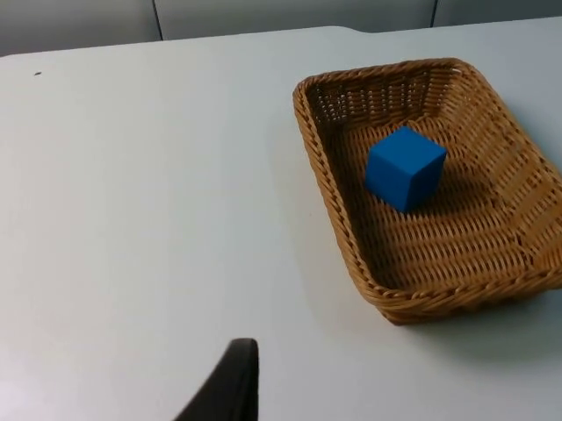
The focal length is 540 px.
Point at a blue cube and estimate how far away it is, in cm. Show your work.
Location: (405, 166)
Opposite edges: (385, 201), (421, 136)
Size in pixels = sqrt((421 - 385)**2 + (201 - 136)**2) = 74 px
Real size ~ 6.9 cm
Distance = focal length * real size / size in pixels = 540 * 6.9 / 74 = 50.4 cm
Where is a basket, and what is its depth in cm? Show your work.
Location: (480, 246)
Opposite edges: (327, 209), (542, 156)
Size in pixels = sqrt((542 - 327)**2 + (209 - 156)**2) = 221 px
Real size ~ 19.7 cm
Distance = focal length * real size / size in pixels = 540 * 19.7 / 221 = 48.1 cm
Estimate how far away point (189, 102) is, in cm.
66.5
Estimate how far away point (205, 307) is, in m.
0.468
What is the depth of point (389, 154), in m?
0.494
